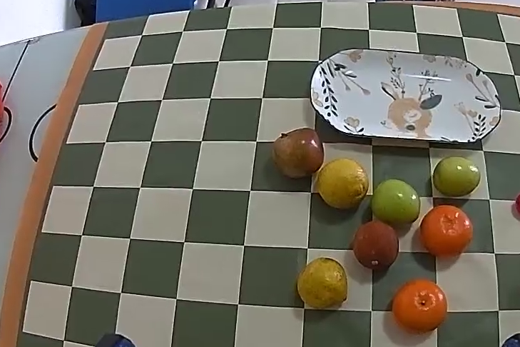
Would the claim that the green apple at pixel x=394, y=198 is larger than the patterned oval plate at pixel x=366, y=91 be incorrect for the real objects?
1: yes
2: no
1: yes
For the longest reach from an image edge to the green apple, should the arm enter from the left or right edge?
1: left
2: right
1: left
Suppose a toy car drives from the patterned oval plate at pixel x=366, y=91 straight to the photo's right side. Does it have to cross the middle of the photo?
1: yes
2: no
2: no
